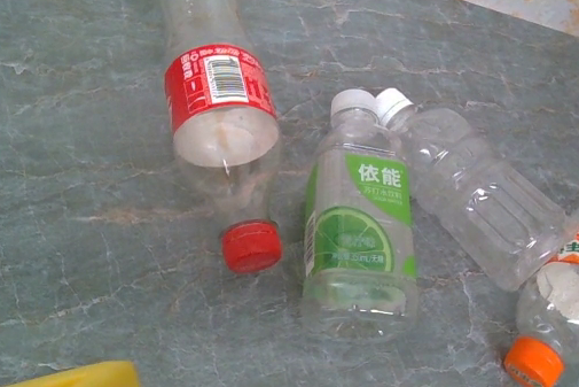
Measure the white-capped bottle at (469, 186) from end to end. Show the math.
Physical size ≈ 15.6 cm
Opposite edges: (378, 95), (545, 262)
Size in the image = √((545 − 378)² + (262 − 95)²) = 236 px
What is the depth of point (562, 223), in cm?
26.6
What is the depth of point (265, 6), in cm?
38.1
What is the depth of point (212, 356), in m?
0.239
